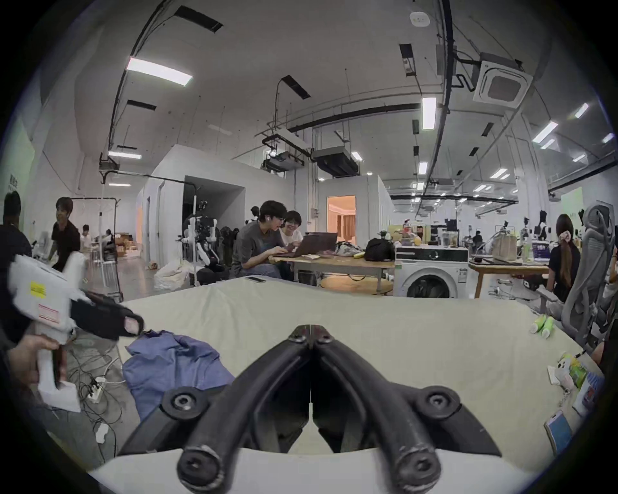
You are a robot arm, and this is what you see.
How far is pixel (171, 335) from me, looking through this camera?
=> Approx. 17.8 in.
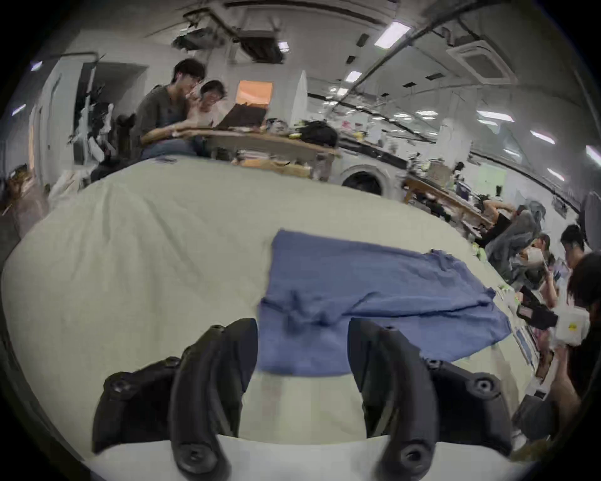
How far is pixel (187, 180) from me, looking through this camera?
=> Approx. 20.4 in.
